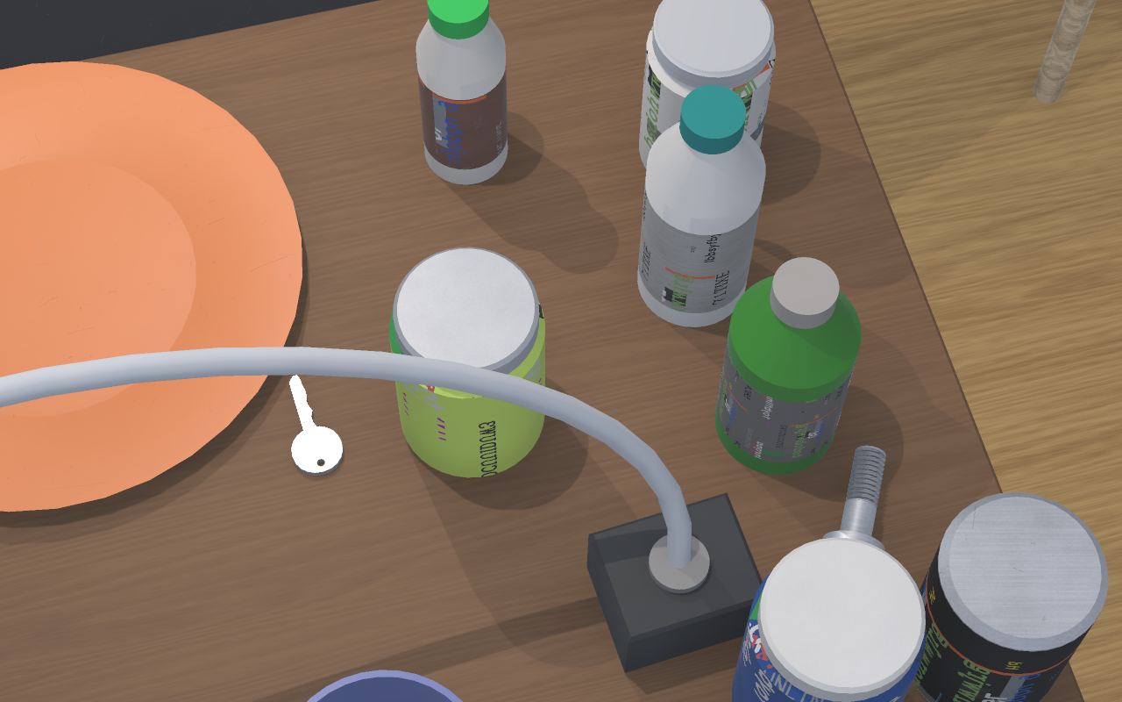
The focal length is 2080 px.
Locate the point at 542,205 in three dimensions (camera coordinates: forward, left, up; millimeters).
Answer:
(1117, 10, 78)

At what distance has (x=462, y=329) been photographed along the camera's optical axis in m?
0.952

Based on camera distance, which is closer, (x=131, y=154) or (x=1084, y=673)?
(x=131, y=154)

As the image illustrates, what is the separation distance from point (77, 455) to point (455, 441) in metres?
0.192

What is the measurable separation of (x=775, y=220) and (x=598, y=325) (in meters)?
0.115

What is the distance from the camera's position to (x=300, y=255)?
1084 millimetres

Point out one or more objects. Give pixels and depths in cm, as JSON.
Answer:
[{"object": "jar", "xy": [474, 330], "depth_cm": 95.1}, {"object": "bottle", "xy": [700, 211], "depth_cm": 98.5}]

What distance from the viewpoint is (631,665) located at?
3.234 feet

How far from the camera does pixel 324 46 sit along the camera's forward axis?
1164 millimetres

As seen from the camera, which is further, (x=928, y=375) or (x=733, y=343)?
(x=928, y=375)

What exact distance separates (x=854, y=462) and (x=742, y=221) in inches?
5.25

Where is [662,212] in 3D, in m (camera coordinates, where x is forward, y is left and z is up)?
(1.001, -0.049, 0.066)

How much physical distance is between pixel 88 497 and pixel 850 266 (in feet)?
1.345

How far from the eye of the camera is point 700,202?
98.3cm

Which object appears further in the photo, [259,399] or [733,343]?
[259,399]

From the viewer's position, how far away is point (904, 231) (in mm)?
2073

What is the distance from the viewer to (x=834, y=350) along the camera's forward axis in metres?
0.956

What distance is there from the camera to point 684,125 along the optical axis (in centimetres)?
95.8
